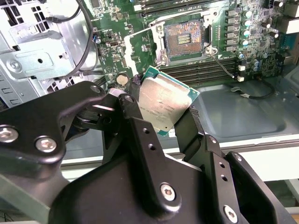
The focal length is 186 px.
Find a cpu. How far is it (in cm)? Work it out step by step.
Position in the image: (163, 100)
Edges: (139, 86), (182, 115)
Apparent size = sqrt((182 - 139)**2 + (115 - 86)**2) = 52 px
Actual size ~ 4.2 cm
Depth = focal length * actual size / apparent size = 186 * 4.2 / 52 = 15.0 cm
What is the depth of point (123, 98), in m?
0.114
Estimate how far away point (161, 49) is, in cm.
29.2
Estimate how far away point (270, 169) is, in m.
0.232
